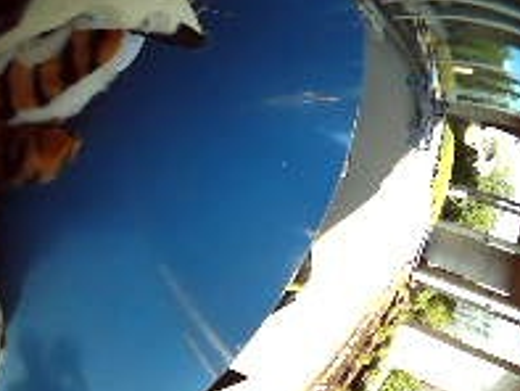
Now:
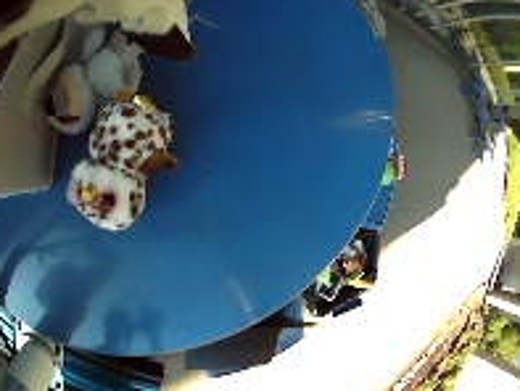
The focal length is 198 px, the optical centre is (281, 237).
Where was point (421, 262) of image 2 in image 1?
[353, 248]
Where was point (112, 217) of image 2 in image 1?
out of view
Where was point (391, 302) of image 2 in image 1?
[324, 289]
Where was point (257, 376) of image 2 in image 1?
hidden
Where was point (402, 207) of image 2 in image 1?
[337, 195]
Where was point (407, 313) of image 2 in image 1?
[340, 296]
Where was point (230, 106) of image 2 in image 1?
out of view
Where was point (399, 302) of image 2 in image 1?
[332, 288]
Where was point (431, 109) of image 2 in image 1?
[377, 95]
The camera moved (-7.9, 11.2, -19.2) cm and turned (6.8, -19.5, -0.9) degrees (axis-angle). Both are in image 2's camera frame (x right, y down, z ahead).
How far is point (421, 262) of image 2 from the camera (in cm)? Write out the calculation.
Same point in image 1: (353, 248)
Lens distortion: too large to triangulate
Depth by eye ≈ 213.2 cm
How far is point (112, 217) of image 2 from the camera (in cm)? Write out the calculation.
Same point in image 1: out of view, so can't triangulate
Depth by eye ≈ 17.2 cm
